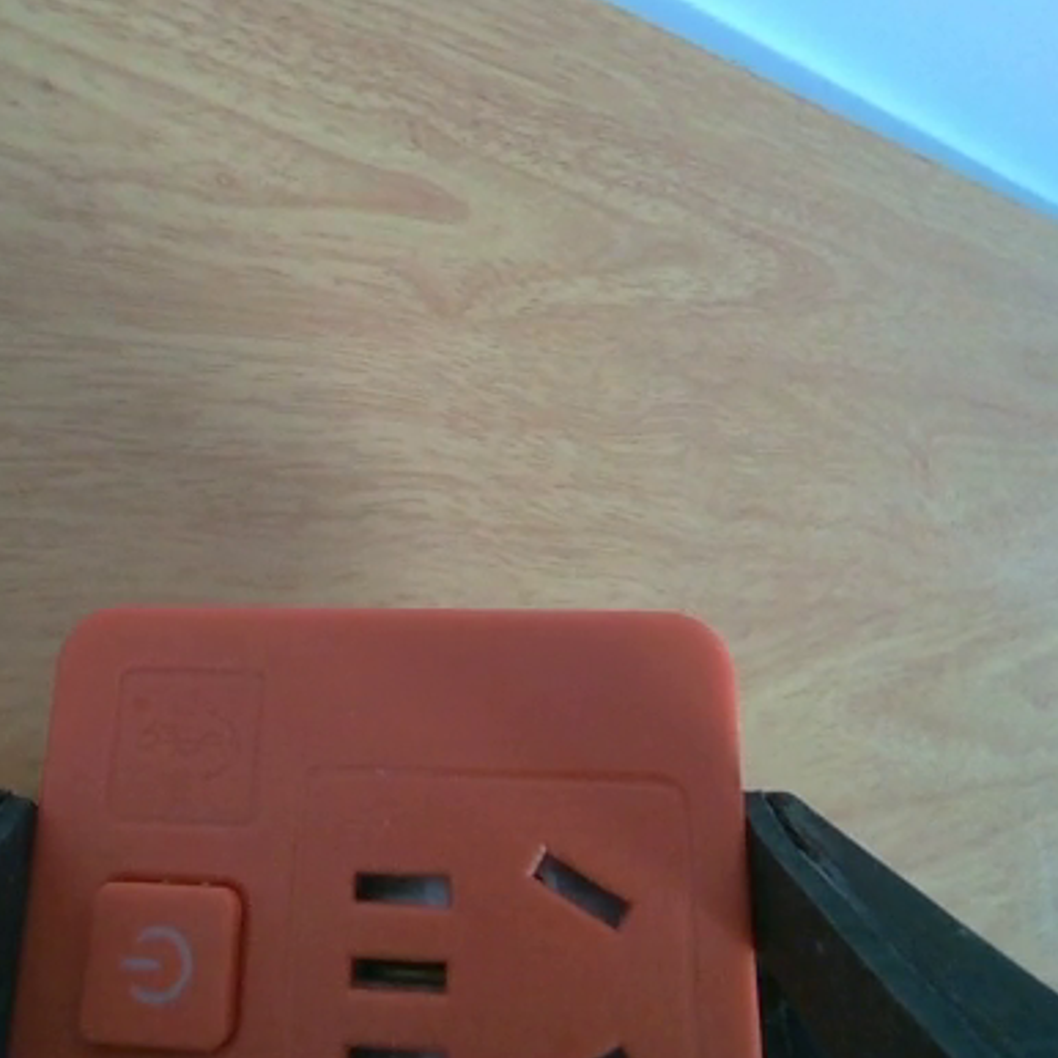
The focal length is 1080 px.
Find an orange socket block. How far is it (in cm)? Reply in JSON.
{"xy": [382, 872], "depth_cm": 8.6}
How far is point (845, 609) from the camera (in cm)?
26.4
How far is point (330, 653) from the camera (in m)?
0.09
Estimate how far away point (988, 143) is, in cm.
41.1
